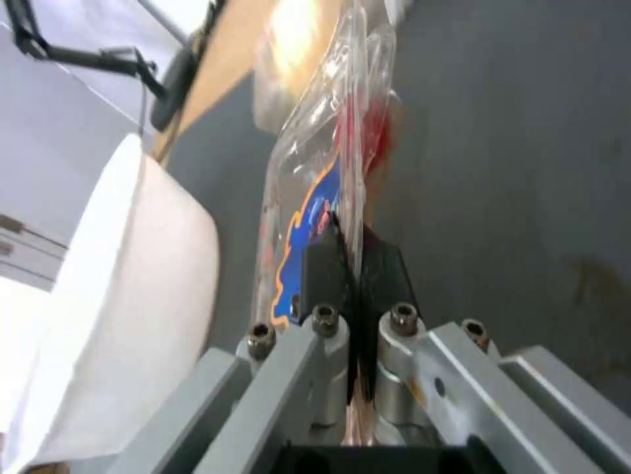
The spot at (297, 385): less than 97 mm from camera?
yes
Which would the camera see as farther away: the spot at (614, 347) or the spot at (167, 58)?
the spot at (167, 58)
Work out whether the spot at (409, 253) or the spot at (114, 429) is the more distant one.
the spot at (114, 429)
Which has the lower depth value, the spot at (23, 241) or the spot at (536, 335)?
the spot at (536, 335)
